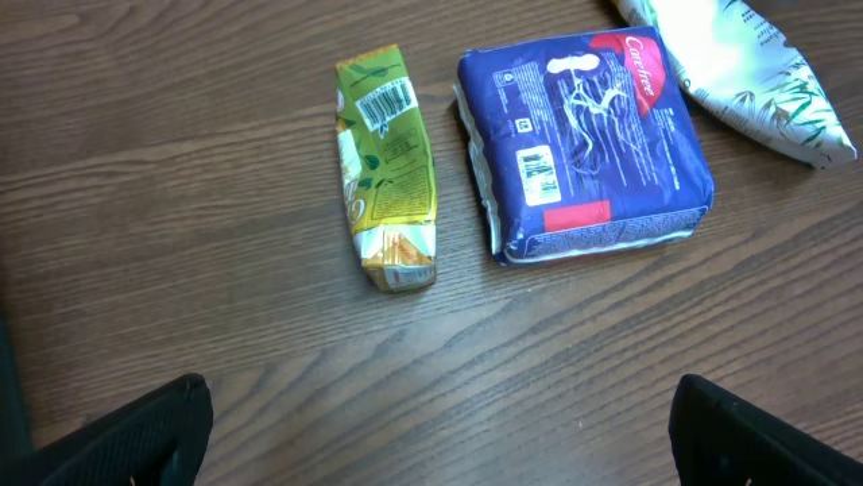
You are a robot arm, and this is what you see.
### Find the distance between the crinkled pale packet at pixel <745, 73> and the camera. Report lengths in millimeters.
~289 mm.

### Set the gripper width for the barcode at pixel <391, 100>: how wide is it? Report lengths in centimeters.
~2 cm.

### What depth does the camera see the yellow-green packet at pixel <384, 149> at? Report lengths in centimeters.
~25 cm.

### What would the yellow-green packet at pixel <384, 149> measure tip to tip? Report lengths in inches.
~5 in.

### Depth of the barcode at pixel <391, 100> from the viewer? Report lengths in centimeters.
~24 cm.

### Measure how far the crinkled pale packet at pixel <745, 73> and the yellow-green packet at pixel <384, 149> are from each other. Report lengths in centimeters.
~25 cm.

